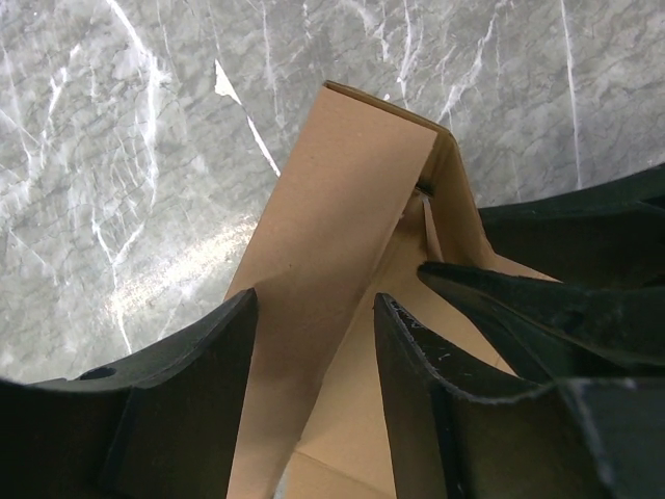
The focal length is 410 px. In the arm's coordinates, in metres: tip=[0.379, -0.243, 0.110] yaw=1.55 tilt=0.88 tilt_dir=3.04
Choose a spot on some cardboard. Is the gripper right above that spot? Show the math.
Cardboard: pixel (345, 233)
Where the gripper would land: (314, 299)
Offset right in the image ≈ 0.010 m
Offset up in the image ≈ 0.024 m
Image right, in the arm's axes = (cos(yaw), sin(yaw)) = (cos(1.55), sin(1.55)) = (0.021, 1.000)
Image up, in the arm's axes = (-sin(yaw), cos(yaw)) = (-1.000, 0.021)
Move = offset right × image right + offset up × image up = 0.010 × (0.021, 1.000) + 0.024 × (-1.000, 0.021) = (-0.024, 0.011) m
New position = tip + move = (0.379, -0.243) + (-0.024, 0.011) = (0.355, -0.232) m
Length of the move = √((-0.024)² + 0.011²) = 0.026 m
Lined up (within 0.02 m)? 0.026 ≥ 0.02, so no
